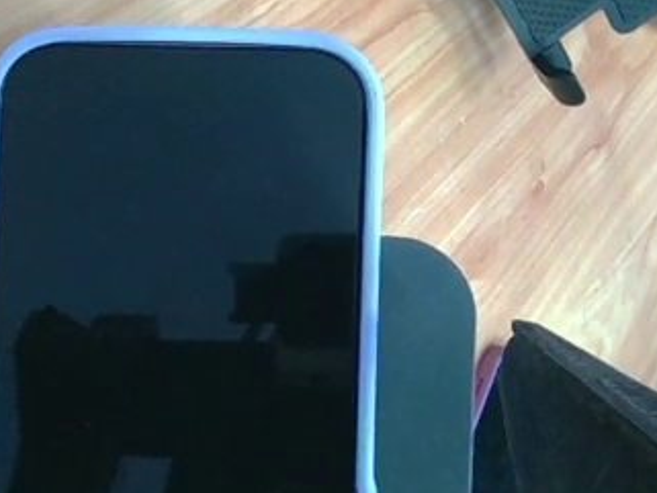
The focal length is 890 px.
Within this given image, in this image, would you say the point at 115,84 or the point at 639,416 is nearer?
the point at 639,416

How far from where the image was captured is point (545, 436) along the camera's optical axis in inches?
5.15

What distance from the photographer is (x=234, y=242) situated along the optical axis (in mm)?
152

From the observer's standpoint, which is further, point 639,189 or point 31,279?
point 639,189

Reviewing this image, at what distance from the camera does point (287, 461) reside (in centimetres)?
15.3

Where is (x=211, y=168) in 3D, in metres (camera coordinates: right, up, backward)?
(-0.020, 0.013, -0.152)

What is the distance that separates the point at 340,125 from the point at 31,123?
0.053 metres

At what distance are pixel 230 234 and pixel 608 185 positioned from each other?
0.944 feet

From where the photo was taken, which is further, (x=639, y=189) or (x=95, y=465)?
(x=639, y=189)

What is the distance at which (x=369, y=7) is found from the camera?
0.273 meters

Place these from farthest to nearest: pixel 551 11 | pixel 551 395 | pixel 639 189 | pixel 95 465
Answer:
pixel 639 189 → pixel 551 11 → pixel 95 465 → pixel 551 395

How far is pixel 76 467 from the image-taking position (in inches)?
5.85

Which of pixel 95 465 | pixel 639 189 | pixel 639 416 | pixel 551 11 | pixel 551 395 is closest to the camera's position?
pixel 639 416

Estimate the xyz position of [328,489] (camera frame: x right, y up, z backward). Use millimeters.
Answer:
(0, -42, -153)

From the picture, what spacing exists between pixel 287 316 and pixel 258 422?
0.062 feet

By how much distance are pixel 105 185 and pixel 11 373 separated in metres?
0.036

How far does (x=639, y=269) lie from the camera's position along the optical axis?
43.1 cm

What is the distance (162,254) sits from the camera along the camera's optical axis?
15.0cm

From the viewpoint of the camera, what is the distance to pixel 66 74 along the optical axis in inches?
5.86

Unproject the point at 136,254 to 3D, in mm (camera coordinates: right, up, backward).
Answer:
(-33, -1, -150)

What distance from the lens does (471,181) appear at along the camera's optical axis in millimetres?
320

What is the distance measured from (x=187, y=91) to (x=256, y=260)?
0.032 meters
